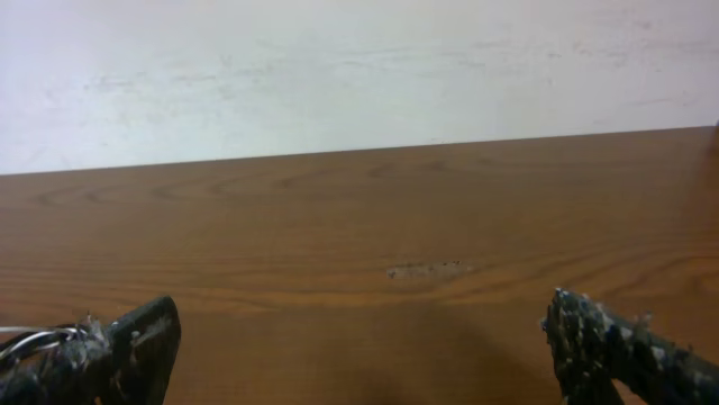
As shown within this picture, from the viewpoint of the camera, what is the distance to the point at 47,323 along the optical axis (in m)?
0.343

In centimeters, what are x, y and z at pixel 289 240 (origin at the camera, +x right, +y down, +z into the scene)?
(-7.7, 4.5, 42.0)

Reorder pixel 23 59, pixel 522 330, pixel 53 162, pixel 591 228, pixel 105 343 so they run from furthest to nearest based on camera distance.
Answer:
pixel 53 162 > pixel 23 59 > pixel 591 228 > pixel 522 330 > pixel 105 343

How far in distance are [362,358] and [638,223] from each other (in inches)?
13.09

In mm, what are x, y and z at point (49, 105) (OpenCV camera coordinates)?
(-511, -159, 602)

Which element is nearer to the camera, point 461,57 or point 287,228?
point 287,228

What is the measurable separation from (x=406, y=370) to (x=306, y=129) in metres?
0.437

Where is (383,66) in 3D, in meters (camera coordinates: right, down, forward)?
(0.042, -0.204, 0.556)

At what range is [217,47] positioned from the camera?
0.549 meters

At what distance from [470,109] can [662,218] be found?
0.296m

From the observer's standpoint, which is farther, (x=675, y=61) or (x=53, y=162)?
(x=53, y=162)

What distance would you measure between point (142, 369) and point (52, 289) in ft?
1.359

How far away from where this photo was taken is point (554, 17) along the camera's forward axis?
0.516m

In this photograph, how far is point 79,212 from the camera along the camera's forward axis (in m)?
0.525

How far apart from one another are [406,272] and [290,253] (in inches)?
5.07

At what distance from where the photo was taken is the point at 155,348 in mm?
82

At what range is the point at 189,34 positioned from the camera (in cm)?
54.0

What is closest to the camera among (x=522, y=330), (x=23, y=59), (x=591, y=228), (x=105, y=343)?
(x=105, y=343)

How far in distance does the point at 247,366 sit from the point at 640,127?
0.681 meters

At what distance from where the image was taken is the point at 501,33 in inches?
20.77

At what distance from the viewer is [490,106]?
583 millimetres

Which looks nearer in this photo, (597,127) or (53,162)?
(597,127)

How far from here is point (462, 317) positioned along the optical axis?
306 mm
